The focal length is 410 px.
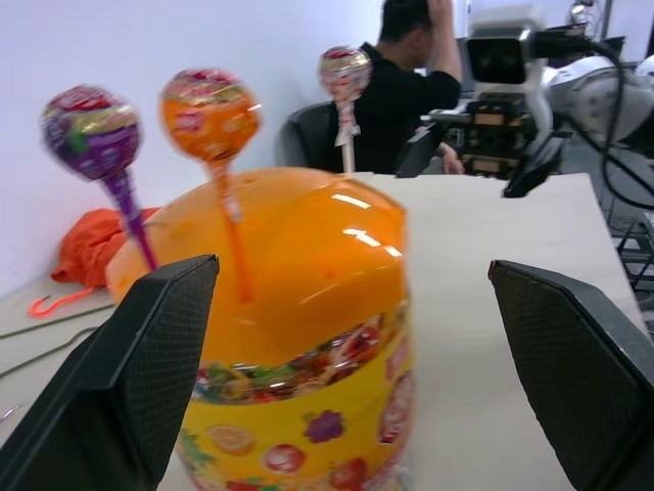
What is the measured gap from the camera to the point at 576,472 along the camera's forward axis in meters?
0.07

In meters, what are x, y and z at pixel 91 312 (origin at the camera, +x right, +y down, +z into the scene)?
(-0.311, 0.087, 0.528)

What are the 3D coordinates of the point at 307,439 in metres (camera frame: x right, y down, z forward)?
(-0.009, 0.083, 0.172)

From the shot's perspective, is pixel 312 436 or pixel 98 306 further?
pixel 98 306

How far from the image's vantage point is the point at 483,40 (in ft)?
0.90

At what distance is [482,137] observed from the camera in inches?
12.32

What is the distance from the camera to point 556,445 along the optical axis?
74 mm

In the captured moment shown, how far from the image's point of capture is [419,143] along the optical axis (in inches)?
12.44

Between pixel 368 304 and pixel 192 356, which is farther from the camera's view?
pixel 368 304

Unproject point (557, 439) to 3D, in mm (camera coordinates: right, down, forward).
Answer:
(43, 36, 74)

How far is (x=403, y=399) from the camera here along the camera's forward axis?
0.670 feet

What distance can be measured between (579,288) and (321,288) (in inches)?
3.67

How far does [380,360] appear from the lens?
0.578ft

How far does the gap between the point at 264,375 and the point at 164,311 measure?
9.3 cm

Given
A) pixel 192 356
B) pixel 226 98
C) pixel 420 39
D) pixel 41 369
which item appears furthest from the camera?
pixel 420 39

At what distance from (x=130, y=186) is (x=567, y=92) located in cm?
32.5

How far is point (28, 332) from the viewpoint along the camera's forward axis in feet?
1.67

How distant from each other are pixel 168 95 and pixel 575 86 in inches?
12.27

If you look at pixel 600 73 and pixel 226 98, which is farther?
pixel 600 73

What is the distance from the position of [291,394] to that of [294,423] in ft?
0.06

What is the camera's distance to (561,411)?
7.3 centimetres

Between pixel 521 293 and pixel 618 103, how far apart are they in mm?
289

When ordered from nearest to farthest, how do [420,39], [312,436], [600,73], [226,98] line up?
[226,98]
[312,436]
[600,73]
[420,39]
